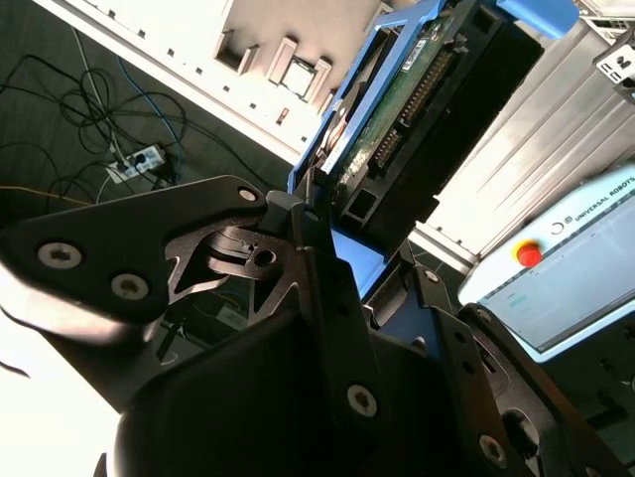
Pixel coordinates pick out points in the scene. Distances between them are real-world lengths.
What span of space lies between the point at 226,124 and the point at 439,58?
134.8cm

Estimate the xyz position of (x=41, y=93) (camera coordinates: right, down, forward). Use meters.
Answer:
(-0.960, -0.498, 1.356)

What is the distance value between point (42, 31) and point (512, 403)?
164.7 centimetres

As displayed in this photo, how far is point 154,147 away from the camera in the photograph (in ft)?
4.635

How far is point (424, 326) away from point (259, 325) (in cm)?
4.9

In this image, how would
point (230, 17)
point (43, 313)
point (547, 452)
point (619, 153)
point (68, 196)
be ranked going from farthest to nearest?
point (68, 196) → point (619, 153) → point (230, 17) → point (547, 452) → point (43, 313)

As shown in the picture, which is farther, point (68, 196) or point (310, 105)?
point (68, 196)

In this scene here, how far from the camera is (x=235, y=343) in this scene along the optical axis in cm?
7.3

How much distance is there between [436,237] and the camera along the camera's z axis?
589 millimetres

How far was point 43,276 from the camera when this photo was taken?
0.063 metres

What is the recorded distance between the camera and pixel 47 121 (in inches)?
55.21

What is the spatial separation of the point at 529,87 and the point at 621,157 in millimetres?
162

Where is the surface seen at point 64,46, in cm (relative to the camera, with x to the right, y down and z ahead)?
(-82.5, -62.5, 127.6)

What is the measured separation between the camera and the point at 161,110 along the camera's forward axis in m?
1.360

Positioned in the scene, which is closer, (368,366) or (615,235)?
(368,366)

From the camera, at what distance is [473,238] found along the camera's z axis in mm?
584

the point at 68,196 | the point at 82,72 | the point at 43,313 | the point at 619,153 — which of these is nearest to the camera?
the point at 43,313

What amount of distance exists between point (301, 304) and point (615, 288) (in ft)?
2.168

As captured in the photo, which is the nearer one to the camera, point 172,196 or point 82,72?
point 172,196

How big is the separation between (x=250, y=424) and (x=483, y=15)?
0.118 m

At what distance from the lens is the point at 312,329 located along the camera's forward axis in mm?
80

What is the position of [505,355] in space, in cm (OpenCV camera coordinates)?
(5.4, 3.4, 11.1)

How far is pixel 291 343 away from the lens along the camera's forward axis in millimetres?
79
